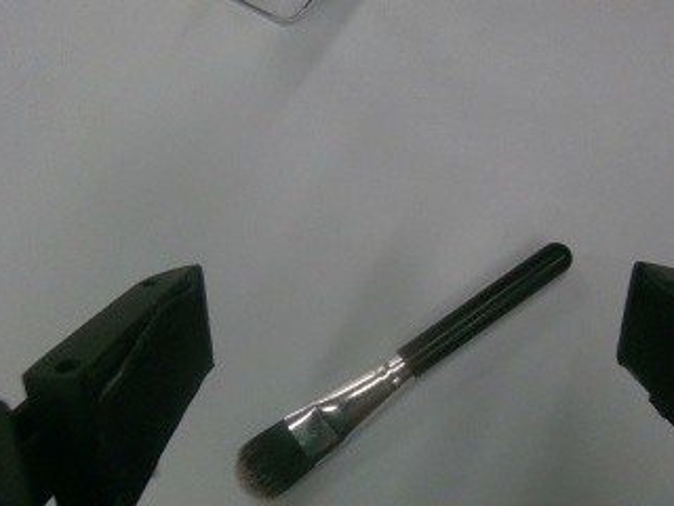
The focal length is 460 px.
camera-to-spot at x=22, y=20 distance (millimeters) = 231
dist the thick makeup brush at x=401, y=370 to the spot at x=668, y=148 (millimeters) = 145
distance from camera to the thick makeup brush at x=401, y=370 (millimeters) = 166
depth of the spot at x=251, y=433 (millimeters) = 165
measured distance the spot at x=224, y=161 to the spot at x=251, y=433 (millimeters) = 110
